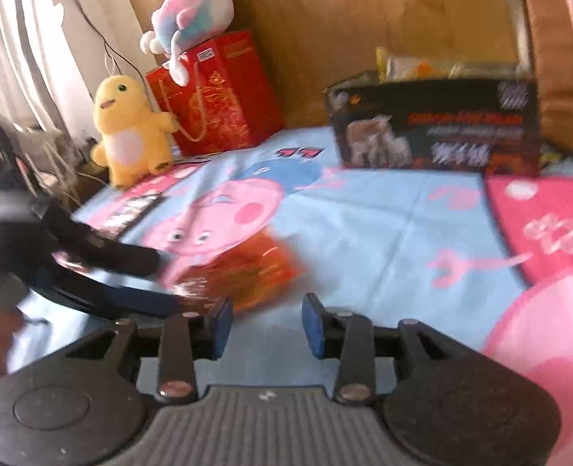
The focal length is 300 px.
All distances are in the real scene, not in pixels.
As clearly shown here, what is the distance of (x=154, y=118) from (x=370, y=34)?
15.60 inches

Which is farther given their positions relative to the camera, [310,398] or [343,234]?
[343,234]

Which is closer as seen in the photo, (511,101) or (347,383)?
(347,383)

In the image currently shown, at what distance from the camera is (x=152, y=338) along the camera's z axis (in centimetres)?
8.1

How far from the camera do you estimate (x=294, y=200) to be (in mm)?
273

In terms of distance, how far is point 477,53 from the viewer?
290 millimetres

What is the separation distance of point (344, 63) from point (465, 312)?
0.411 m

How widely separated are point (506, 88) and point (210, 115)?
1.434 ft

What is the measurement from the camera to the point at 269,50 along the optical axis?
456 mm

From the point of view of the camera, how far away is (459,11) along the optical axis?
10.28 inches

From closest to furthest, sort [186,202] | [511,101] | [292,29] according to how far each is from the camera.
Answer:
1. [511,101]
2. [186,202]
3. [292,29]

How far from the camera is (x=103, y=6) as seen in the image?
54.7 centimetres

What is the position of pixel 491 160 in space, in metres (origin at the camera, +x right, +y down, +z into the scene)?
(0.172, -0.060, 0.205)

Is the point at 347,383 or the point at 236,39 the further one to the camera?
the point at 236,39

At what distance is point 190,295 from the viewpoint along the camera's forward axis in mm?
200

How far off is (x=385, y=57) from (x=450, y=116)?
134 mm

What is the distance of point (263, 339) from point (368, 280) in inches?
2.67

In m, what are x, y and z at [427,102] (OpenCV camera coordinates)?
(0.117, -0.106, 0.212)

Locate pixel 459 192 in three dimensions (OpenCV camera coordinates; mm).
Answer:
(135, -31, 206)

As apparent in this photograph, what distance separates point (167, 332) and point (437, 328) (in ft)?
0.391

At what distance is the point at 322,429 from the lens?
0.154 feet

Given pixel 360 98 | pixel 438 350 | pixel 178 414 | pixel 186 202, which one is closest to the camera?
pixel 178 414

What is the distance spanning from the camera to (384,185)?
24.8cm
